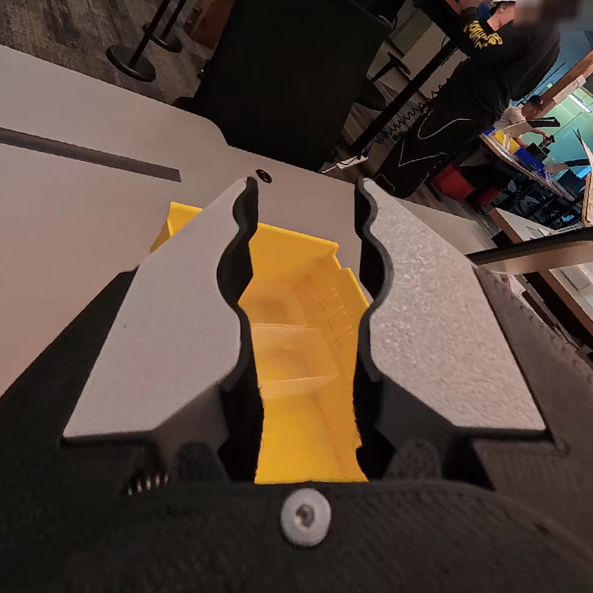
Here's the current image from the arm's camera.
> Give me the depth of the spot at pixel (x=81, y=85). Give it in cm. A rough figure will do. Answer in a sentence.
Seen from the camera, the spot at pixel (x=81, y=85) lies at a depth of 53 cm.
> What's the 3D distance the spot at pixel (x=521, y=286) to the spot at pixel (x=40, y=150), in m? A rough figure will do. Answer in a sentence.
The spot at pixel (x=521, y=286) and the spot at pixel (x=40, y=150) are 1.34 m apart.
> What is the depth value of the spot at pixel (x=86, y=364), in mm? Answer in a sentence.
The spot at pixel (x=86, y=364) lies at roughly 78 mm from the camera.
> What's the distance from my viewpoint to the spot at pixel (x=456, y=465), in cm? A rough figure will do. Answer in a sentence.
The spot at pixel (x=456, y=465) sits 7 cm from the camera.
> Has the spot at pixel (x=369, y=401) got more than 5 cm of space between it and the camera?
yes
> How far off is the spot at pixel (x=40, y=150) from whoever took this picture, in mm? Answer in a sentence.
The spot at pixel (x=40, y=150) is at a depth of 431 mm.
